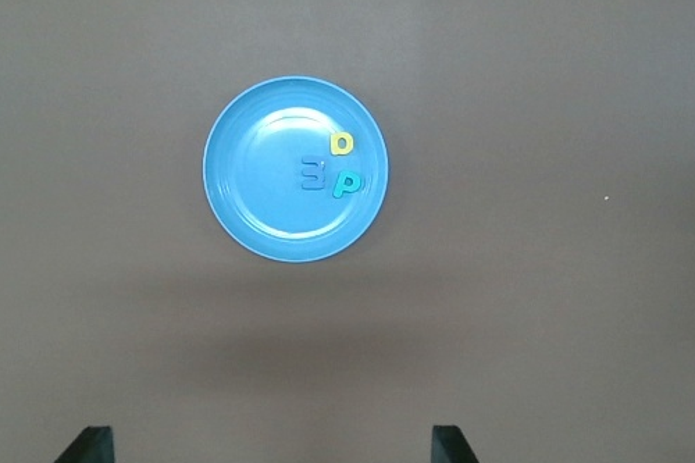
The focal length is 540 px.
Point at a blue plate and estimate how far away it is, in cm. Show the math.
Position in the image: (296, 155)
Edges: (203, 169), (388, 169)
Size in pixels = 388 - 203 = 185 px
True size ≈ 19.7 cm
Distance from the camera = focal length · true size / size in pixels = 540 · 19.7 / 185 = 57.5 cm
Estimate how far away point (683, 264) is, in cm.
61.4
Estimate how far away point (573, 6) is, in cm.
56.7
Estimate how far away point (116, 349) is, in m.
0.628
